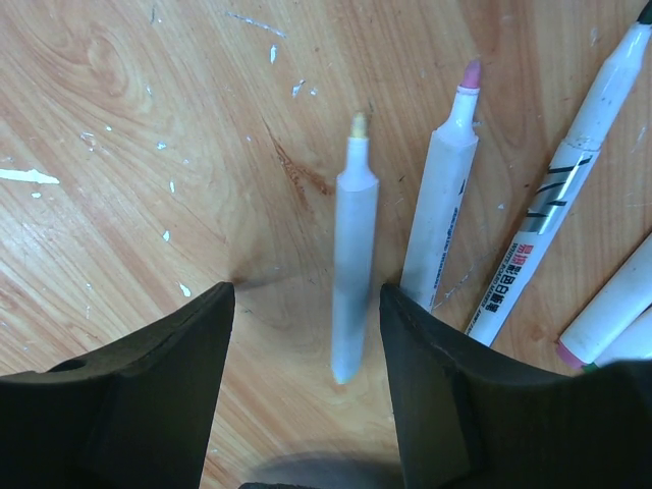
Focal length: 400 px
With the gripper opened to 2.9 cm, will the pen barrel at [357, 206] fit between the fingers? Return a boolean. True
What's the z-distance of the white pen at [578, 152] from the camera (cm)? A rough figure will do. Approx. 10 cm
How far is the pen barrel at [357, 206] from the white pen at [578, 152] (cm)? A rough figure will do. Approx. 6 cm
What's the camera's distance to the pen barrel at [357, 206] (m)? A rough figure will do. Approx. 0.12 m
